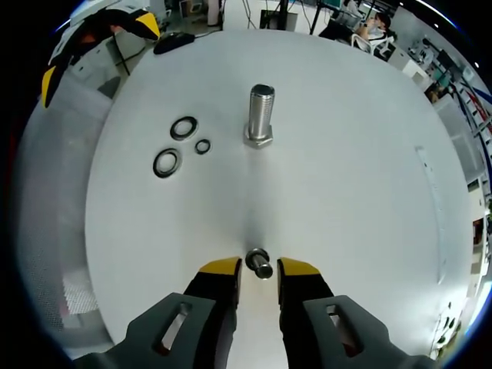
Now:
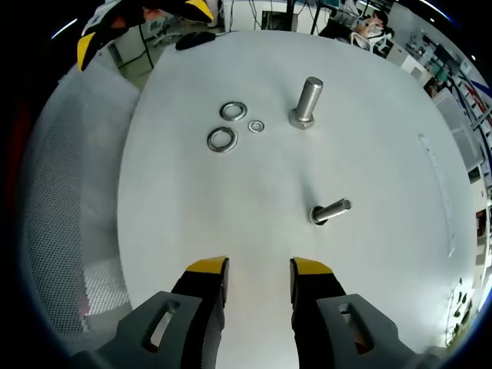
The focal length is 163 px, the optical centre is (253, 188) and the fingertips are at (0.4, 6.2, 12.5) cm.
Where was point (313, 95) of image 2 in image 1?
[263, 108]
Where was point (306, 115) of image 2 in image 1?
[260, 132]
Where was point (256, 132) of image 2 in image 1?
[202, 153]
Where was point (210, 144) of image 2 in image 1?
[155, 168]
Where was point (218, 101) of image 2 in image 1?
[174, 115]
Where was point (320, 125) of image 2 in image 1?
[282, 141]
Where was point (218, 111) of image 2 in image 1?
[169, 129]
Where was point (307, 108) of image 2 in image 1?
[260, 124]
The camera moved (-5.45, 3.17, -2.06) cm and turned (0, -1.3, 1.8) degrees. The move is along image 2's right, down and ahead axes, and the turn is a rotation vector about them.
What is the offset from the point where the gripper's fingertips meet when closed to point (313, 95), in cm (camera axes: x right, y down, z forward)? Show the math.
In image 1: (263, 108)
Lens distortion: too large to triangulate
Estimated depth ≈ 14.2 cm
Right of the camera ≈ 6.2 cm
Down from the camera ≈ -9.6 cm
Offset = (right, down, depth) − fingertips = (6.2, -9.6, 14.2) − (0.4, 6.2, 12.5) = (5.8, -15.8, 1.7) cm
Between the fingers? no
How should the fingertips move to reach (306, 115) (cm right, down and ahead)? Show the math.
In image 1: (260, 132)
Lens distortion: too large to triangulate
Estimated depth ≈ 17.1 cm
Right of the camera ≈ 6.2 cm
Down from the camera ≈ -8.5 cm
Offset = (right, down, depth) − fingertips = (6.2, -8.5, 17.1) − (0.4, 6.2, 12.5) = (5.8, -14.7, 4.6) cm
Between the fingers? no
